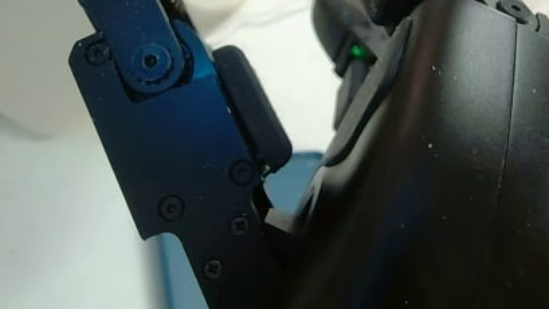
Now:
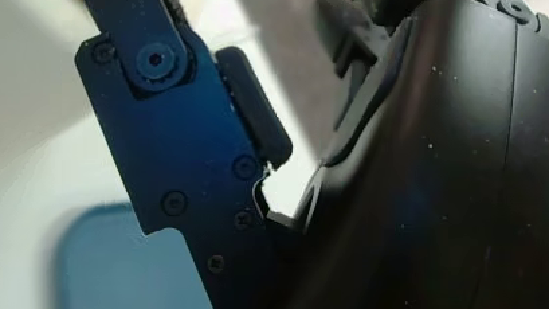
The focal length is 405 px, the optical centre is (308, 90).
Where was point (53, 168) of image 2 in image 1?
hidden
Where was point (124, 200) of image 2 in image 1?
hidden
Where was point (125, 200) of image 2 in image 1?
hidden
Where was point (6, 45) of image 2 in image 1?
out of view
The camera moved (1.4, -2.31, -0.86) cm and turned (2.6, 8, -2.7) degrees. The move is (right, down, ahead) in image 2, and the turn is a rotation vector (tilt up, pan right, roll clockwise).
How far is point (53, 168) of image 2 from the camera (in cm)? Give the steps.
Same point in image 1: hidden, so can't triangulate
Estimated depth ≈ 29.6 cm
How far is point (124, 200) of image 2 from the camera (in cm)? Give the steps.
Same point in image 1: hidden, so can't triangulate
Estimated depth ≈ 33.7 cm
